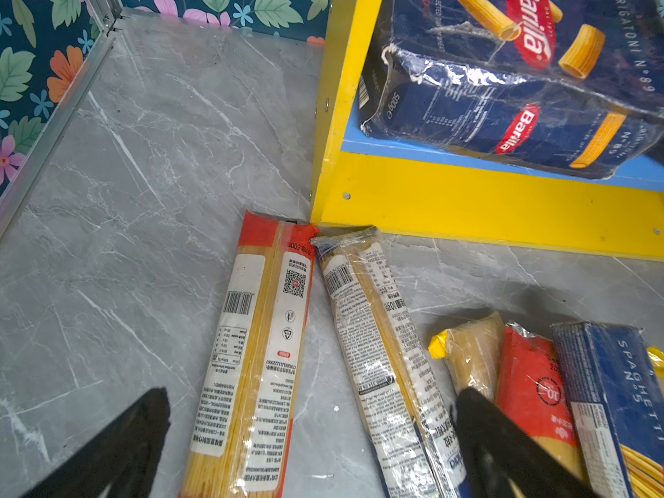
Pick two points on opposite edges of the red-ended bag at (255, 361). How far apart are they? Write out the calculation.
True span ~ 8.1 cm
Endpoints: (211, 353), (298, 370)
Span in pixels = sqrt((298 - 211)**2 + (370 - 353)**2) = 89 px
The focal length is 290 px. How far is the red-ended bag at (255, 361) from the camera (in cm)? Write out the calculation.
Depth = focal length * true span / span in pixels = 290 * 8.1 / 89 = 26.4 cm
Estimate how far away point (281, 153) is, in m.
0.393
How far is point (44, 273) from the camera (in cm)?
30.3
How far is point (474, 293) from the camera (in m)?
0.348
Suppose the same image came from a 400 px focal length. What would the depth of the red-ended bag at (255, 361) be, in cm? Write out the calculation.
Depth = focal length * true span / span in pixels = 400 * 8.1 / 89 = 36.4 cm
